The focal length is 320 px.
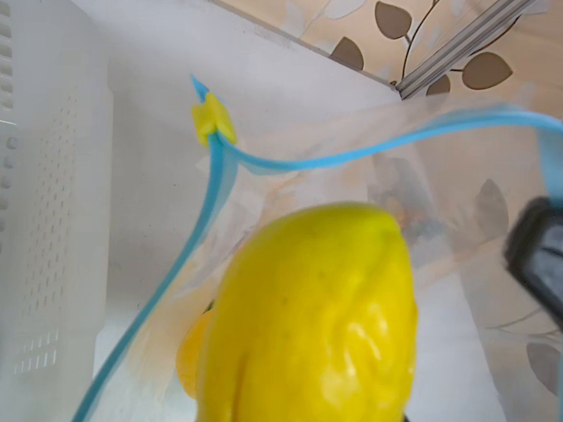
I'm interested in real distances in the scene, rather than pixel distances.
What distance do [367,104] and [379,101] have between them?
0.051 m

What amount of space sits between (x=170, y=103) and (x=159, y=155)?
0.067 metres

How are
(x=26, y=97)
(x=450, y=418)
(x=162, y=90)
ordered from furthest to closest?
(x=450, y=418) > (x=162, y=90) > (x=26, y=97)

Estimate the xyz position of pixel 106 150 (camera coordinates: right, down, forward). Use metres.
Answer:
(-0.106, -0.034, 0.202)

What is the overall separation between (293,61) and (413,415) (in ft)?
1.733

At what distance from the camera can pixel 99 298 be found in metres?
0.172

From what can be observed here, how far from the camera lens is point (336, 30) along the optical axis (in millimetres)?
594

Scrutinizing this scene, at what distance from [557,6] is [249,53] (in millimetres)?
561

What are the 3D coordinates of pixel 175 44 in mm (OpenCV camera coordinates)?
(-127, -188, 403)

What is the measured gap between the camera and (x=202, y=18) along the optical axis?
1.461 ft

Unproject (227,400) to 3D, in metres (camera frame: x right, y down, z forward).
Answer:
(-0.010, 0.033, 0.058)

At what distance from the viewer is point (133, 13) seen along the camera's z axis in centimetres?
38.4

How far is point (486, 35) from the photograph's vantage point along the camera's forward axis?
0.635 metres

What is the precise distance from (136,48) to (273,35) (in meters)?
0.236

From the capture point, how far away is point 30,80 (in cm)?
24.9

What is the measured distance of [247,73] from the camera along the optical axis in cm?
45.7

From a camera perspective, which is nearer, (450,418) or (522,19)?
(450,418)

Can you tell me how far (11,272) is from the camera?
0.233 m

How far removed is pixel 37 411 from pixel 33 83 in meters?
0.214

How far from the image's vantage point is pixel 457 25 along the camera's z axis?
0.639 m

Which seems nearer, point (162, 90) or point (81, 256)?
point (81, 256)

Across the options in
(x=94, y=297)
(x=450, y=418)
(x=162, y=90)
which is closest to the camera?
(x=94, y=297)
